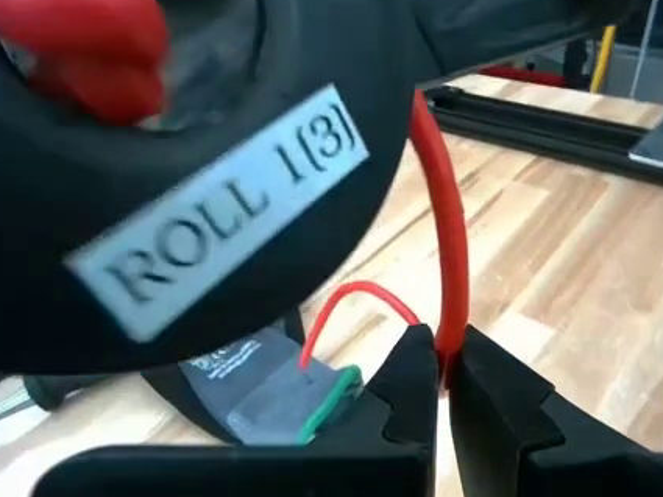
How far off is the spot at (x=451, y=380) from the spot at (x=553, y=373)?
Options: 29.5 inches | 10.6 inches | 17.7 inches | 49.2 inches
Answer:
10.6 inches
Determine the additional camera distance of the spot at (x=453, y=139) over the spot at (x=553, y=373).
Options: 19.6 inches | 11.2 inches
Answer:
11.2 inches
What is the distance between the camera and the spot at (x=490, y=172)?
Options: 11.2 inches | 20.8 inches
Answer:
20.8 inches
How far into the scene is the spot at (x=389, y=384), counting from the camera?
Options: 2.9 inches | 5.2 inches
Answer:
2.9 inches
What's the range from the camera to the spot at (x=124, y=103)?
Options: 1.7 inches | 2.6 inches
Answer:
1.7 inches
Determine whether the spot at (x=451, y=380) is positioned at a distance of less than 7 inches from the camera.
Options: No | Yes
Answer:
Yes
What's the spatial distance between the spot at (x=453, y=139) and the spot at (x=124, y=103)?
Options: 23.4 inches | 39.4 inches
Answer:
23.4 inches
